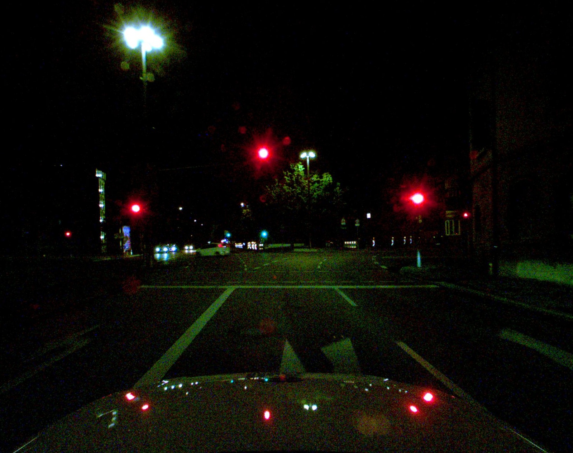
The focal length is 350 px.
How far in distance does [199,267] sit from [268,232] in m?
45.8

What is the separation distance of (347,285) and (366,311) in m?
4.33

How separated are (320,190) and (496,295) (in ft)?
142

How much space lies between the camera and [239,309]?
7.64 metres

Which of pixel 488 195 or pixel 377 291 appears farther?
pixel 488 195

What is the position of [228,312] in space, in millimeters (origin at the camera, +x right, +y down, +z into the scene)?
(-1267, 1820, 7333)

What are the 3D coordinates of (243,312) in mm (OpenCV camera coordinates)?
(-952, 1835, 7437)

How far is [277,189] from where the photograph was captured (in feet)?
160

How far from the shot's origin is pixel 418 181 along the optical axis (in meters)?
17.0

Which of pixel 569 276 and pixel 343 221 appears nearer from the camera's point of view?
pixel 569 276

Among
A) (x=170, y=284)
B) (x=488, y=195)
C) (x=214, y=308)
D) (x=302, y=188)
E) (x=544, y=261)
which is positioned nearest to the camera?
(x=214, y=308)

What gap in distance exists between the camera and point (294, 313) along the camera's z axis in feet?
23.8

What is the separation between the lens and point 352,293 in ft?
32.5

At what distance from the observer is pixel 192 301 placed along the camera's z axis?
28.7 feet

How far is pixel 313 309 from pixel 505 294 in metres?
4.75

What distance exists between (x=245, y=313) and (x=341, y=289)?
4127 millimetres

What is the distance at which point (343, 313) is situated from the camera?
282 inches

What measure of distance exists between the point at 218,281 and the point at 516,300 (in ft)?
31.0

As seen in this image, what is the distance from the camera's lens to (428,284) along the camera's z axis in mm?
11392

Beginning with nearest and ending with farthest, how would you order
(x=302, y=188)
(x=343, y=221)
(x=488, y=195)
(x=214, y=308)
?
(x=214, y=308)
(x=488, y=195)
(x=343, y=221)
(x=302, y=188)

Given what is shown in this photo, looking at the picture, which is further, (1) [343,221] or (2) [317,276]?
(1) [343,221]

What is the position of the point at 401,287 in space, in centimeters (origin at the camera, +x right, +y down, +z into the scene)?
(350, 186, 1079)

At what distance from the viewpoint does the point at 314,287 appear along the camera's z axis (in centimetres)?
1113
